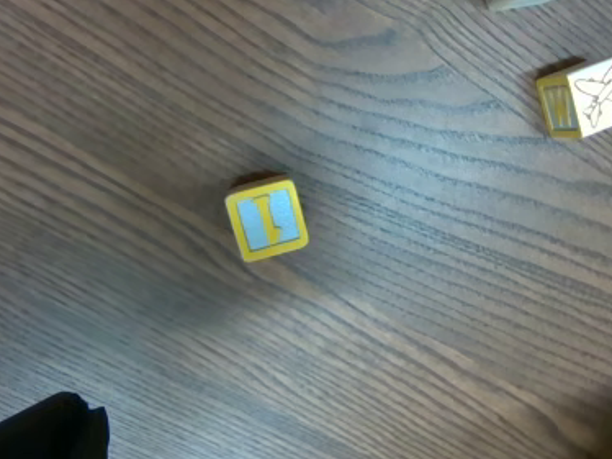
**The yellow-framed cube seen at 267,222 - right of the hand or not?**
No

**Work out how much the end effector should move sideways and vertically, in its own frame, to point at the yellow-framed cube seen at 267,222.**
3.5cm left, 2.1cm down

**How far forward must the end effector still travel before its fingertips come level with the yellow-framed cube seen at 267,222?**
13.5cm

